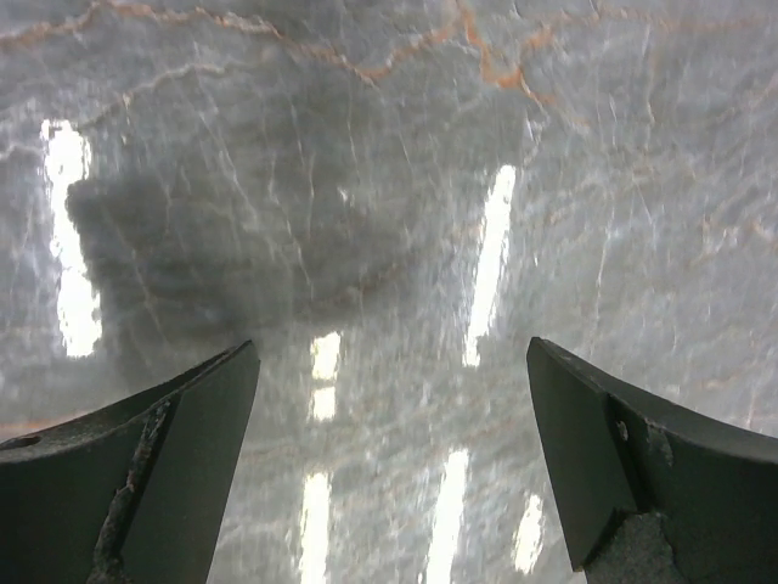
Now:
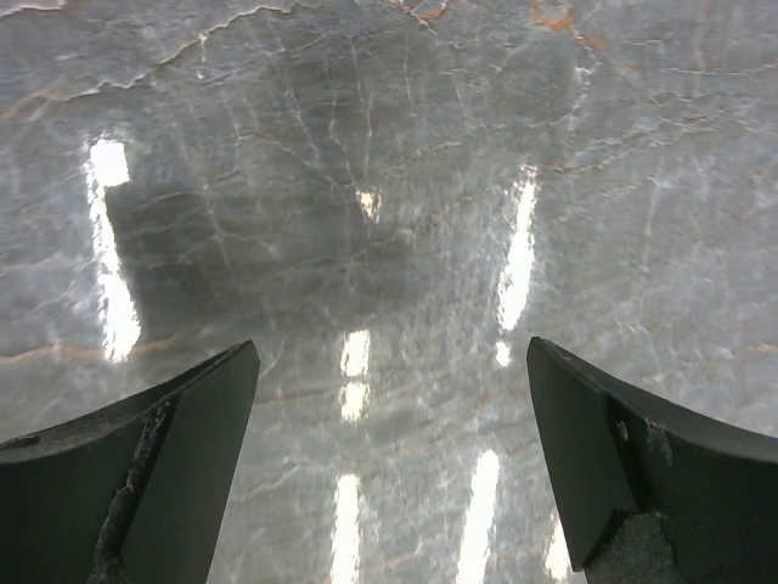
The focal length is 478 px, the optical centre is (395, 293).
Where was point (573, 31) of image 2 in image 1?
[523, 87]
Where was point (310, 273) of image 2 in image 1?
[250, 335]
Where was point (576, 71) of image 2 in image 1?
[527, 126]
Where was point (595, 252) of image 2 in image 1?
[546, 302]
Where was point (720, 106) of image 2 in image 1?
[670, 158]
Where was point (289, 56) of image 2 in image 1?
[224, 117]
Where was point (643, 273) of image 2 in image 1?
[594, 320]
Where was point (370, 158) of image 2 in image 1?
[312, 218]
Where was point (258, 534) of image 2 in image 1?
out of view
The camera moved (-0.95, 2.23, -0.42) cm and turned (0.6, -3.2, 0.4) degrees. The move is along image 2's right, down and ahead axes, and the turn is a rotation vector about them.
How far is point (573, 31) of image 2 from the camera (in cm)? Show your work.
In image 1: (523, 87)
Lens distortion: small
Corrected for the turn = (523, 87) rotated by (-0.6, 3.2, -0.4) degrees = (550, 89)
Parallax in y = 89 - 31 = 58 px
Pixels from centre = 89 - 293 = -204 px
Depth = (focal length * move down - pixels from centre * move ahead) / parallax = (478 * 2.23 - (-204) * (-0.42)) / 58 = (1065.94 - 85.68) / 58 = 980.26 / 58 = 16.9 cm
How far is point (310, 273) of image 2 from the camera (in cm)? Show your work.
In image 1: (250, 335)
Lens distortion: small
Corrected for the turn = (250, 335) rotated by (-0.6, 3.2, -0.4) degrees = (279, 340)
Parallax in y = 340 - 273 = 67 px
Pixels from centre = 340 - 293 = 47 px
Depth = (focal length * move down - pixels from centre * move ahead) / parallax = (478 * 2.23 - 47 * (-0.42)) / 67 = (1065.94 - (-19.74)) / 67 = 1085.68 / 67 = 16.2 cm
